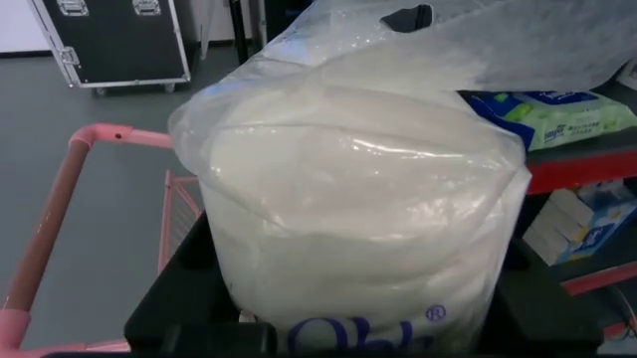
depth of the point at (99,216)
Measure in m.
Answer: roughly 1.578 meters
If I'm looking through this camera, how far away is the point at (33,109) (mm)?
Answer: roughly 2246 millimeters
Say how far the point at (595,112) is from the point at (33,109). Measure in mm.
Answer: roughly 2983 millimeters
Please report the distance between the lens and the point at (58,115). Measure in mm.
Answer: roughly 2217 millimeters
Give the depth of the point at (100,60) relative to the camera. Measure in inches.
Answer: roughly 82.5 inches
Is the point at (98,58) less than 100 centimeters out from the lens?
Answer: no
